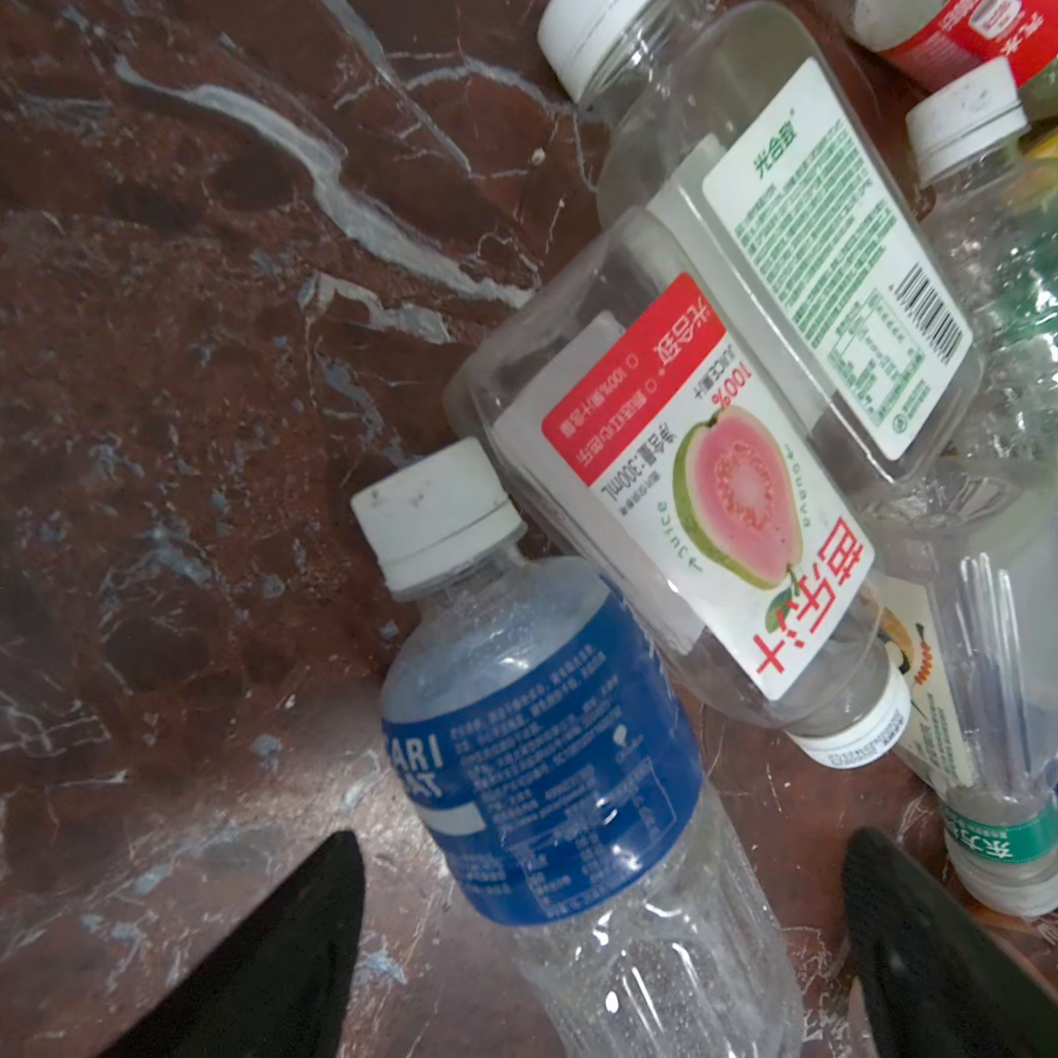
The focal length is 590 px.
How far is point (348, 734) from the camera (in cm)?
15.4
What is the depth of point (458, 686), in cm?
11.4
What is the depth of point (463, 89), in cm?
16.1
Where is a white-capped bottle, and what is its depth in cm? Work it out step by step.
Location: (545, 758)
Edge pixels: (435, 841), (688, 720)
Size in pixels = √((688 - 435)² + (841 - 720)²) = 280 px
Real size ≈ 5.8 cm
Depth = focal length × real size / size in pixels = 590 × 5.8 / 280 = 12.2 cm
